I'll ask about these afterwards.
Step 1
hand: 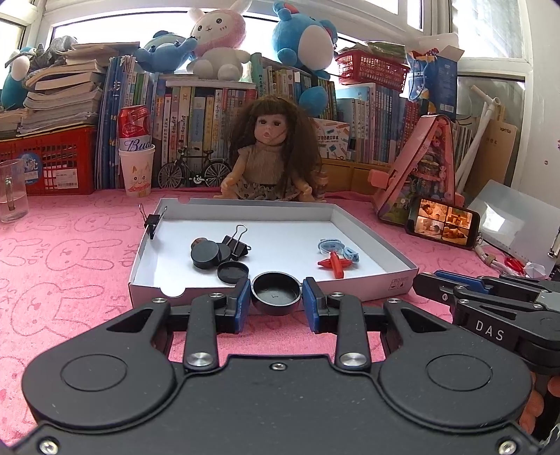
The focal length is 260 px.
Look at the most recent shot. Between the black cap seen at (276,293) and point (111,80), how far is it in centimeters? approximately 55.0 centimetres
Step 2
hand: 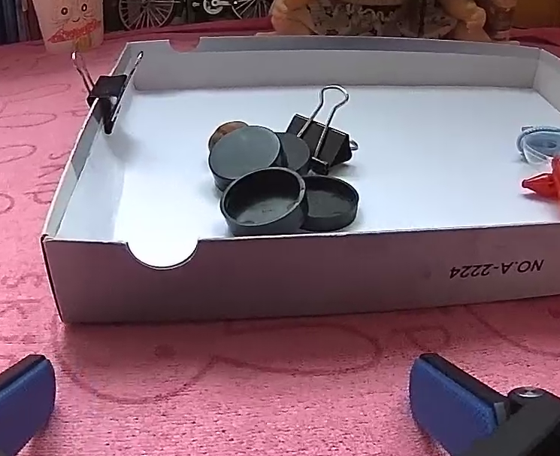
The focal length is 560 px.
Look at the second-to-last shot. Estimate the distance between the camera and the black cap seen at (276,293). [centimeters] approximately 16.1 centimetres
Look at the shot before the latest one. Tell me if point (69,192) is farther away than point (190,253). yep
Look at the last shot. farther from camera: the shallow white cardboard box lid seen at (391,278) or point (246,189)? point (246,189)
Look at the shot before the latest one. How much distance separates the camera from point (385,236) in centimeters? approximately 45.3 centimetres
